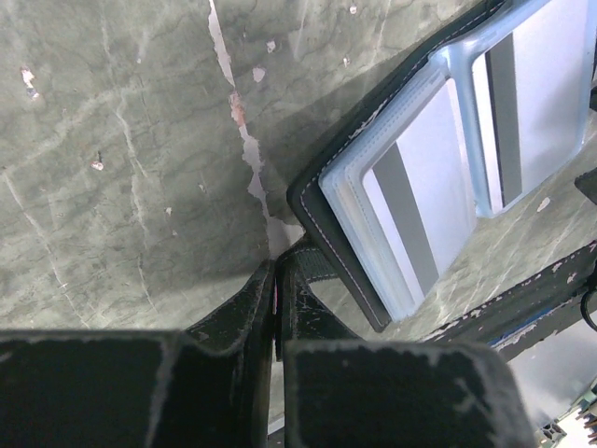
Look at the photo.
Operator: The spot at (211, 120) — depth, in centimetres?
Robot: 11.2
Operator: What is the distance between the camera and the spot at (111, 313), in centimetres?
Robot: 13.3
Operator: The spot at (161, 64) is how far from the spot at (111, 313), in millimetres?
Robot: 89
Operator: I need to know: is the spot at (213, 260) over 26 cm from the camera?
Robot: No
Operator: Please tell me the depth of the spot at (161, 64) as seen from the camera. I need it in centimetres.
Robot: 9.8
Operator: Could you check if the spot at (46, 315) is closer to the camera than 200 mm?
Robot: Yes
